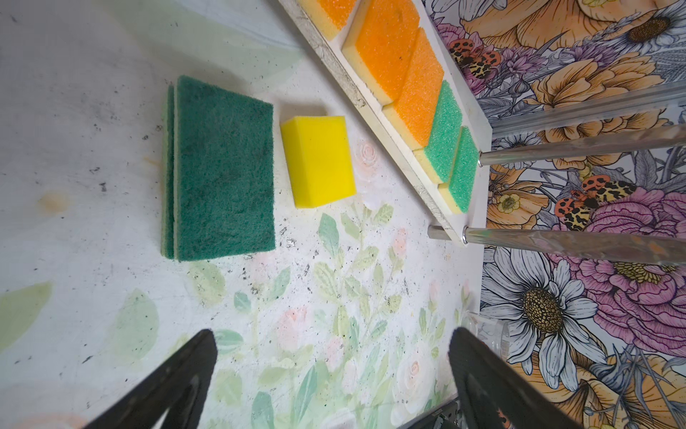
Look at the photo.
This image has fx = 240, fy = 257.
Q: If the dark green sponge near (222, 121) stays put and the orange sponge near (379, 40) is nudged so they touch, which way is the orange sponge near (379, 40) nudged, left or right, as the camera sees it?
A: left
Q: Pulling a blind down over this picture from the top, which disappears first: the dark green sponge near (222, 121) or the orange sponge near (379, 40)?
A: the orange sponge
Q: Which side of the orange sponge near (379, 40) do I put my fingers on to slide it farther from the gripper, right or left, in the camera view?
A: left
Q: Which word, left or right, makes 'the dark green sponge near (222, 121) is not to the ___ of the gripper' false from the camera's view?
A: left
